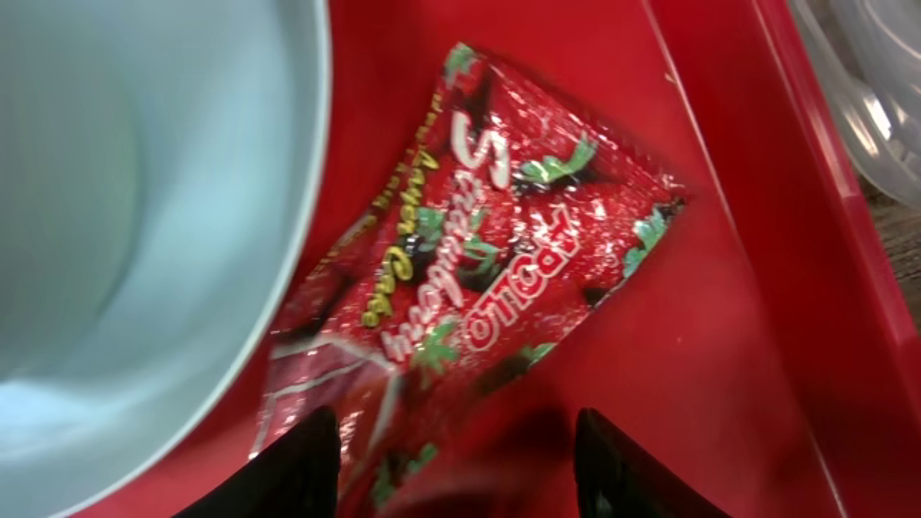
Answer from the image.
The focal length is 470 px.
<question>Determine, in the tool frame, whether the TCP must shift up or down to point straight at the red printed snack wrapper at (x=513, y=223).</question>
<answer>Up.</answer>
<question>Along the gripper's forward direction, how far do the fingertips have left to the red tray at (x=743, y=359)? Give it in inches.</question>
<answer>0.3 inches.</answer>
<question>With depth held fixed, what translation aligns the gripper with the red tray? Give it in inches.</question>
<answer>Right: 2.4 inches, up: 0.4 inches.</answer>
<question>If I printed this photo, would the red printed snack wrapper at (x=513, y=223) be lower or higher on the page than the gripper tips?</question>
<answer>Higher.</answer>
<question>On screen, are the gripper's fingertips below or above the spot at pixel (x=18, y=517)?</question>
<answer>Above.</answer>
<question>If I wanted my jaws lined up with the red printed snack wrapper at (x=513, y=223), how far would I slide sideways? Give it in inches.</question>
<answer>Right: 0.4 inches.</answer>
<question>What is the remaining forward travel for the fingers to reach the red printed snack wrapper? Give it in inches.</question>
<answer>0.6 inches.</answer>
